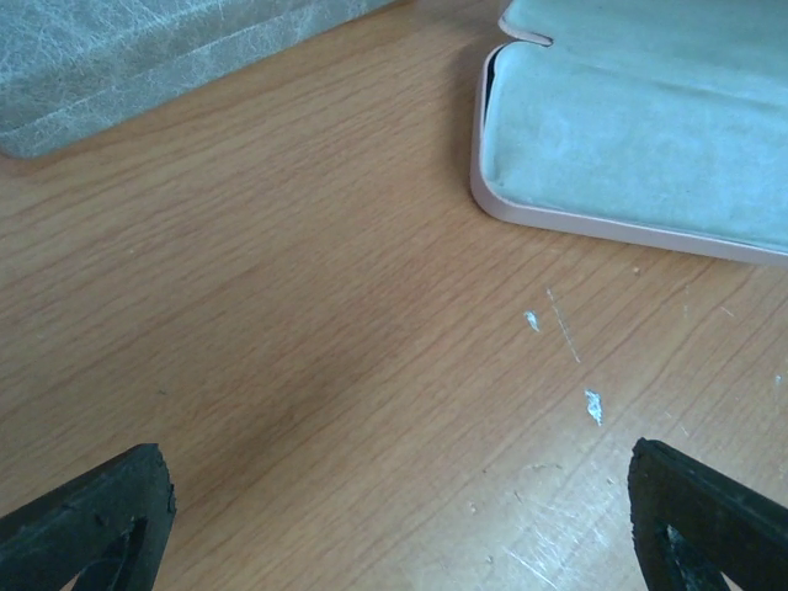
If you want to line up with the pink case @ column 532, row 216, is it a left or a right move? right
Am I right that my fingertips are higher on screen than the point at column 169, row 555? yes
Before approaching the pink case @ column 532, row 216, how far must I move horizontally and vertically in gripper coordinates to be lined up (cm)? right 4.9 centimeters, up 2.5 centimeters
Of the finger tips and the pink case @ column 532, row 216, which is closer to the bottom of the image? the finger tips
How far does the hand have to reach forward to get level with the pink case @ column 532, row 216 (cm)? 10.1 centimeters
